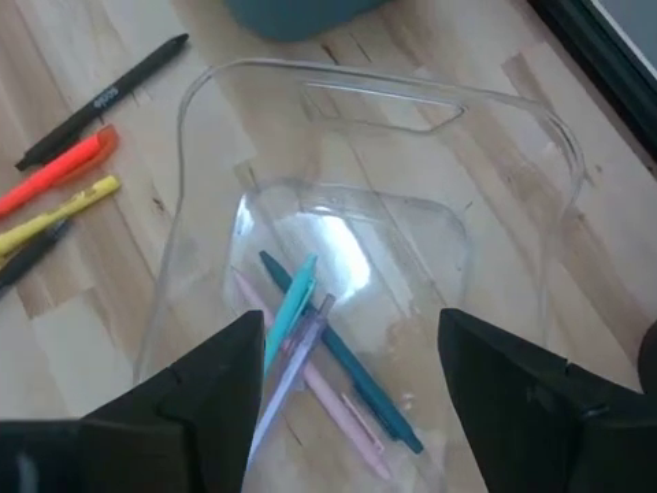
Tap the black pen at 63,137 on its side nearest the teal pen at 297,296. Does it scoot right or left as the camera sees it?
left

Scanning the photo from top to bottom, do you reach the teal pen at 297,296 after the black pen at 63,137?
yes

If the arm swaps the places of the orange pen at 86,155 and the purple pen at 315,317, which way does the purple pen at 315,317 travel in the image, left or right?
left

On a slide of this picture viewed from its printed side, which way from the purple pen at 315,317 is the black pen at 63,137, left or right?
left

